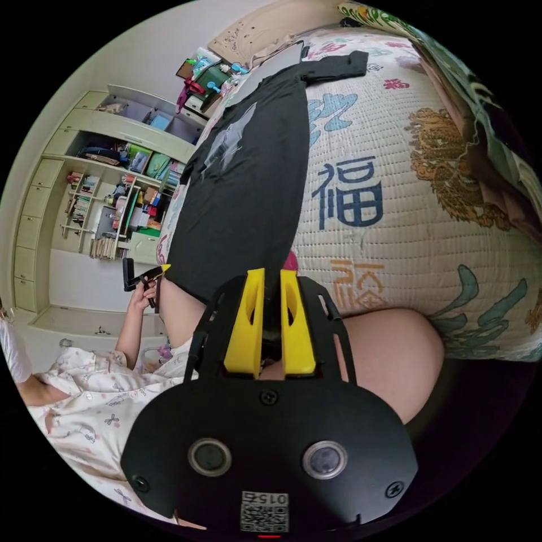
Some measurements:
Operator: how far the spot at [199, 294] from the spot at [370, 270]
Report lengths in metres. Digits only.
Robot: 0.378
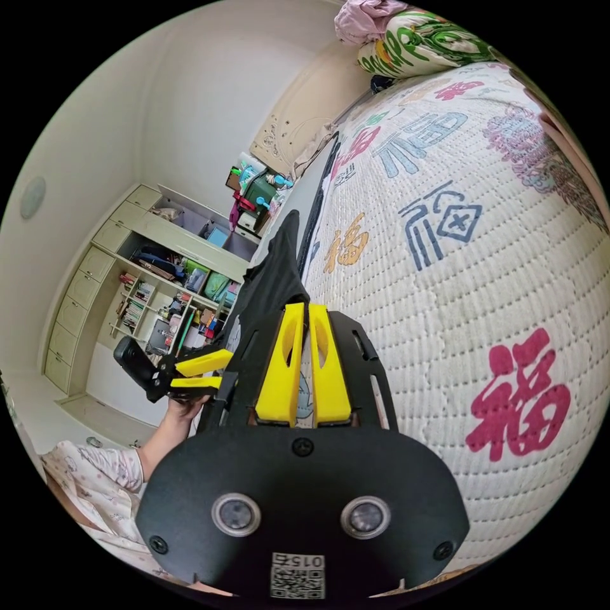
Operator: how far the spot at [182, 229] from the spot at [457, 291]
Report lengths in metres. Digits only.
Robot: 3.894
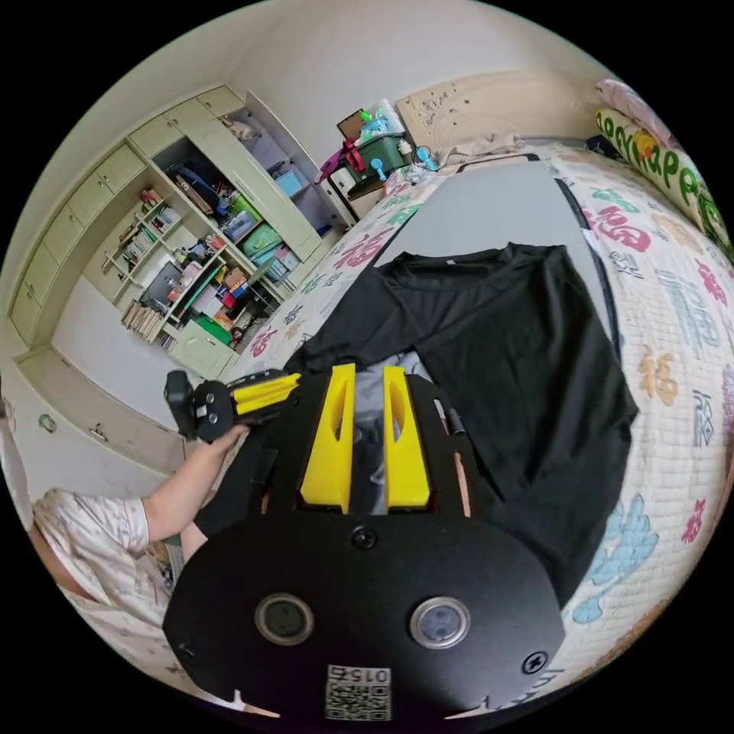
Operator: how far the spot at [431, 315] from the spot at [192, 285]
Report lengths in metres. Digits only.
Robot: 2.856
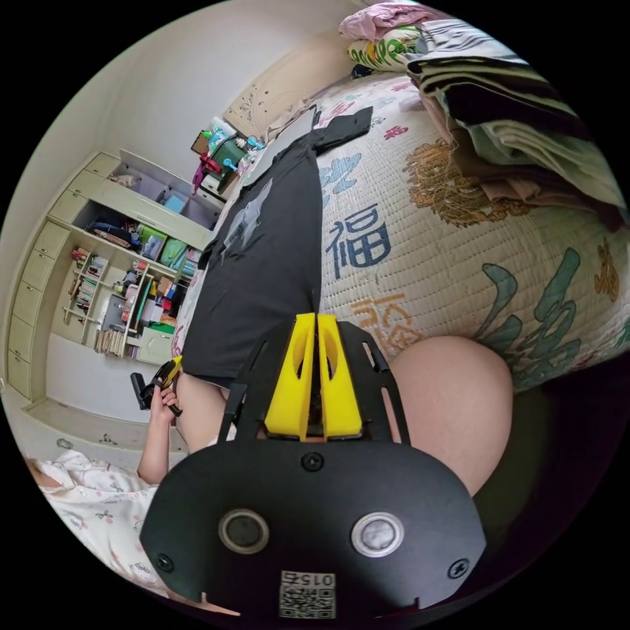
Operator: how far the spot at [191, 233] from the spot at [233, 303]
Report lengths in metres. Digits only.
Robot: 3.405
